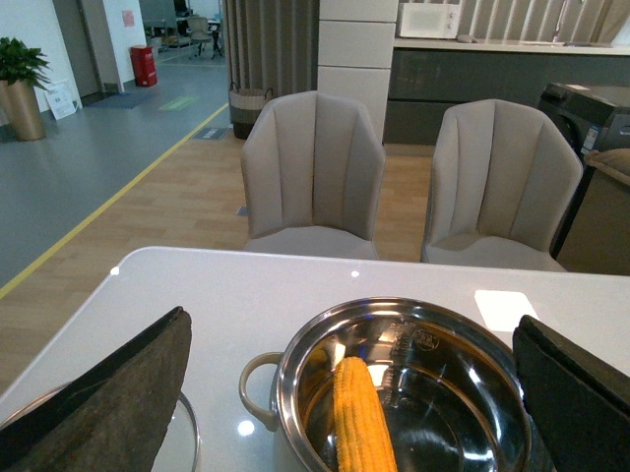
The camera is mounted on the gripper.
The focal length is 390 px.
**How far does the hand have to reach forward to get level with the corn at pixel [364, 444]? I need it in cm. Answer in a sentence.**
Moving straight along its axis, the tool tip reaches the level of the corn at pixel [364, 444] after 11.0 cm.

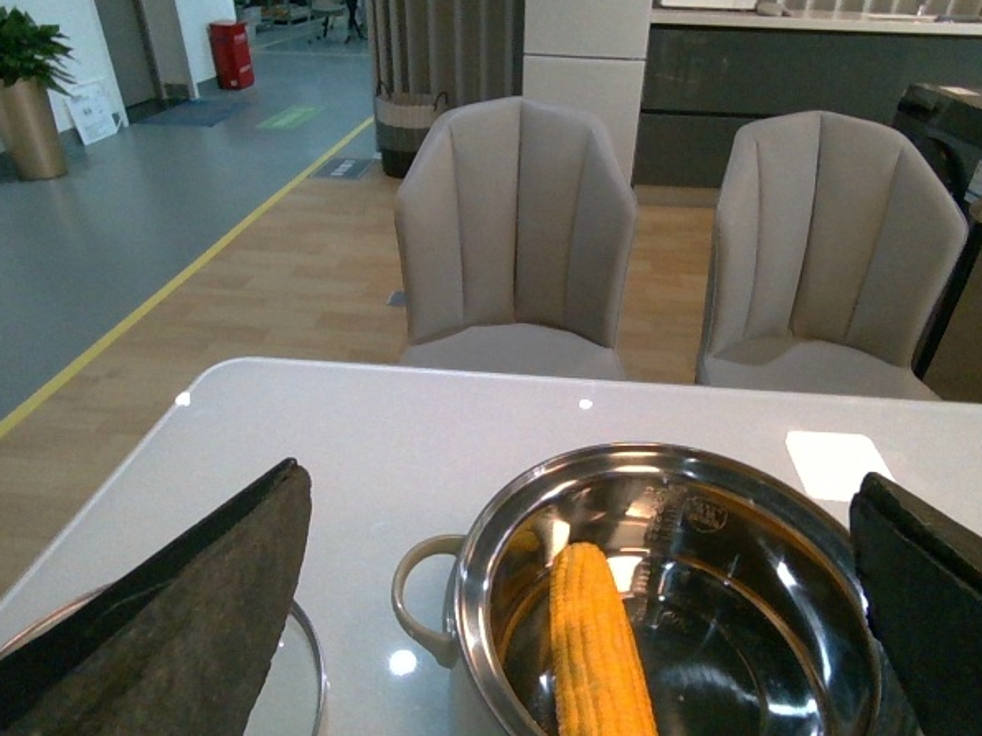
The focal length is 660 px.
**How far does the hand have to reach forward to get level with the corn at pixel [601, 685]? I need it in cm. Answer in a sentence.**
Moving straight along its axis, the tool tip reaches the level of the corn at pixel [601, 685] after 11.5 cm.

